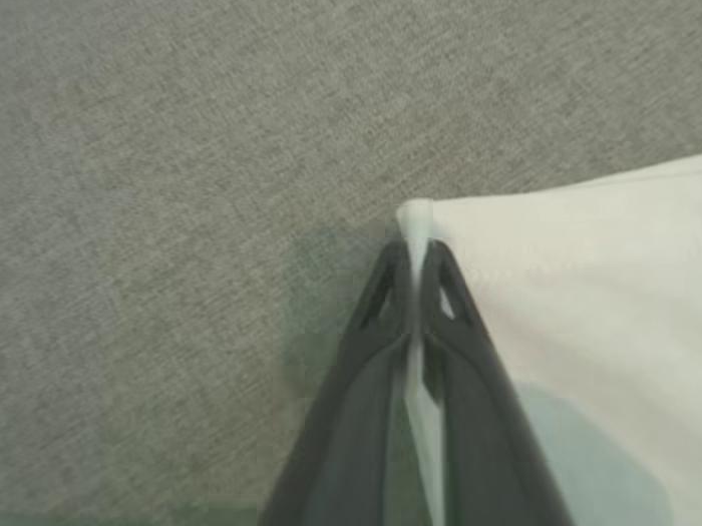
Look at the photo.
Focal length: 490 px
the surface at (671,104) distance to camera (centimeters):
10.6
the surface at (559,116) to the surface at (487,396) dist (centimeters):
7.3
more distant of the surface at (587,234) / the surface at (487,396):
surface at (587,234)
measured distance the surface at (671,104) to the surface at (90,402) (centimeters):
14.5
